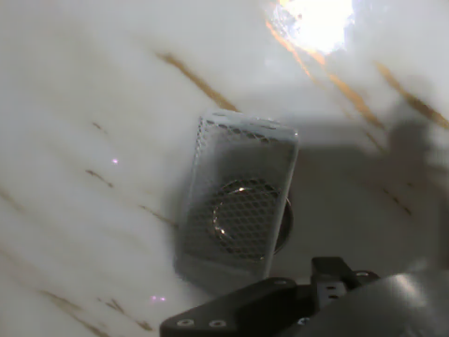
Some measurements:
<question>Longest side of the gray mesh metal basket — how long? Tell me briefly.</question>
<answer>Best guess, 133 mm.</answer>
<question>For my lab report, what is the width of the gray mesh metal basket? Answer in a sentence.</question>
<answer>I'd estimate 67 mm.</answer>
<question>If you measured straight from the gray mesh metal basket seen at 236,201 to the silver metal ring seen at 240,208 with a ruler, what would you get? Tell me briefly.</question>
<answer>About 6 mm.</answer>
